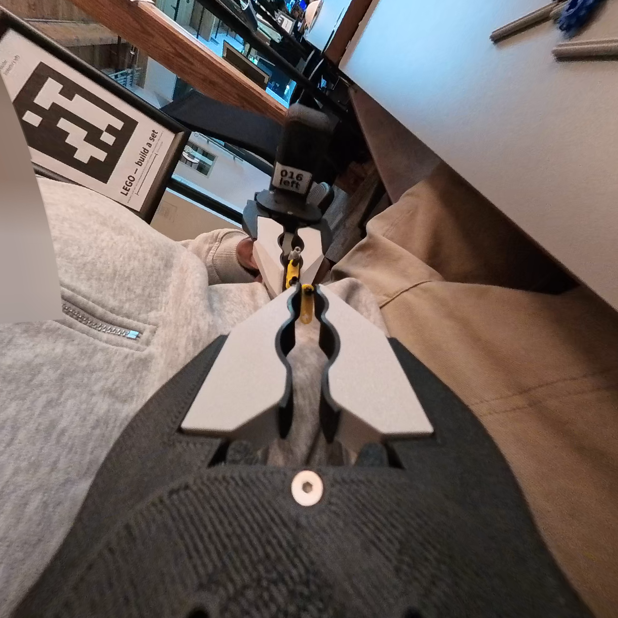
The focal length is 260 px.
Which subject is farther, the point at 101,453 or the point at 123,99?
the point at 123,99

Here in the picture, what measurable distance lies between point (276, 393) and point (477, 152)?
0.545 ft

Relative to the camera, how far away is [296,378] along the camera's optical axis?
16.1cm

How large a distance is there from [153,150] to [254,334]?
638mm

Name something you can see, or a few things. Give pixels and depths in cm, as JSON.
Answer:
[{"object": "black-and-white marker", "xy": [83, 127], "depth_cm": 47.8}]

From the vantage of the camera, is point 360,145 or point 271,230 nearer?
point 271,230

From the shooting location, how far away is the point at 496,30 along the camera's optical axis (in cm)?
15.6

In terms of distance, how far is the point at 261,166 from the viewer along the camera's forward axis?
4640 millimetres

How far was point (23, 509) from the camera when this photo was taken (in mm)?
91

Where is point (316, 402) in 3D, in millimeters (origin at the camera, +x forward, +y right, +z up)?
(159, 5, -57)

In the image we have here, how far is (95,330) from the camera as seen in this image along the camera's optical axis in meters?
0.145

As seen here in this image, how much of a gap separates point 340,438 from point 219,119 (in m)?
1.281

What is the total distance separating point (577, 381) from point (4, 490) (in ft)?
0.738

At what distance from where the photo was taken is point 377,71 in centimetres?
33.3

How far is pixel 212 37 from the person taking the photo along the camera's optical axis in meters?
4.695

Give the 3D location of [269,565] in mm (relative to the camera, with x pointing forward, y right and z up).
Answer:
(41, -6, -40)

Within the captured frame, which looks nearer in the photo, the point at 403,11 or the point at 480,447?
the point at 480,447

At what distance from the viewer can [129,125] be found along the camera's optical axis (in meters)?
0.519
